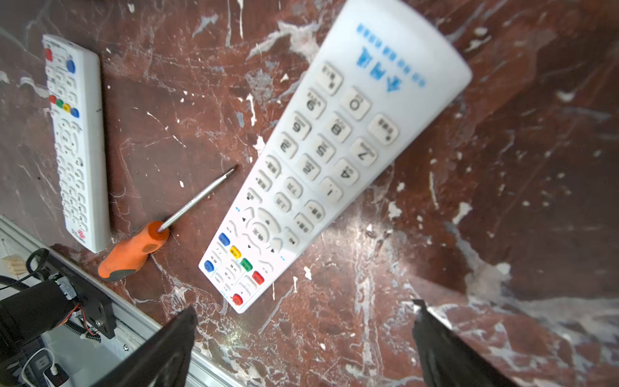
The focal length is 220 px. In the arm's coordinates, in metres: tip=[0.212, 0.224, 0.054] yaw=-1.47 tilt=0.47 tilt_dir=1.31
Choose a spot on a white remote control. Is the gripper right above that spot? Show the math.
White remote control: at (388, 73)
Where the gripper would land: (331, 261)
Offset right in the picture ≈ 0.024 m
Offset up in the picture ≈ 0.092 m
Picture right, in the arm's axes = (cos(yaw), sin(yaw)) = (cos(-1.47), sin(-1.47)) = (0.101, -0.995)
Picture up, in the arm's axes = (-sin(yaw), cos(yaw)) = (0.995, 0.101)
Move = offset right * picture right + offset up * picture up = 0.024 * (0.101, -0.995) + 0.092 * (0.995, 0.101) = (0.094, -0.015) m
Goal = tip + move = (0.212, 0.224) + (0.094, -0.015) = (0.306, 0.209) m
Distance to move = sqrt(0.094^2 + (-0.015)^2) = 0.095 m
Lined up (within 0.02 m)? 0.095 >= 0.02, so no
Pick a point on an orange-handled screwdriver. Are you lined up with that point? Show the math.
Orange-handled screwdriver: at (125, 260)
Where the gripper would land: (331, 261)
Offset right in the picture ≈ -0.182 m
Offset up in the picture ≈ -0.034 m
Picture right, in the arm's axes = (cos(yaw), sin(yaw)) = (cos(-1.47), sin(-1.47)) = (0.101, -0.995)
Picture up, in the arm's axes = (-sin(yaw), cos(yaw)) = (0.995, 0.101)
Move = offset right * picture right + offset up * picture up = -0.182 * (0.101, -0.995) + (-0.034) * (0.995, 0.101) = (-0.052, 0.178) m
Goal = tip + move = (0.212, 0.224) + (-0.052, 0.178) = (0.160, 0.402) m
Distance to move = sqrt((-0.052)^2 + 0.178^2) = 0.185 m
Lined up (within 0.02 m)? 0.185 >= 0.02, so no
